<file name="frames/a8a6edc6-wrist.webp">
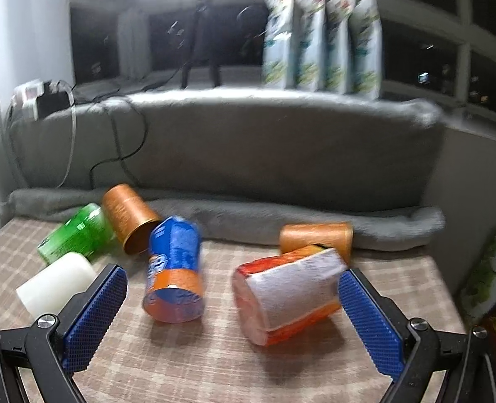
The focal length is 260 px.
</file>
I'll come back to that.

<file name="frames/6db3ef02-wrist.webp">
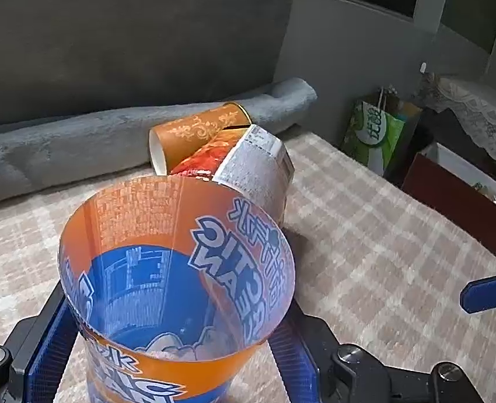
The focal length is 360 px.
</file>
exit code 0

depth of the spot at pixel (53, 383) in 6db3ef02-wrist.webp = 3.0in
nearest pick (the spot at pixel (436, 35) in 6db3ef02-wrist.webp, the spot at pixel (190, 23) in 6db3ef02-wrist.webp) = the spot at pixel (190, 23) in 6db3ef02-wrist.webp
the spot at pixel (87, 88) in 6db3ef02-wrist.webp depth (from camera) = 12.3in
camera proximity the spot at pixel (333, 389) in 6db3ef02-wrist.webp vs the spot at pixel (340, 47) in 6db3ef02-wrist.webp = the spot at pixel (333, 389) in 6db3ef02-wrist.webp
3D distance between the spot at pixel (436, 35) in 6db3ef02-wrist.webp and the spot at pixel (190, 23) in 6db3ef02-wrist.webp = 35.2in
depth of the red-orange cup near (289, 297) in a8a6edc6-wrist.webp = 8.1in
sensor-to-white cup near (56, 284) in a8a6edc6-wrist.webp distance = 8.1in
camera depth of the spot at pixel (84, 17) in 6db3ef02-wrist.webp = 10.5in
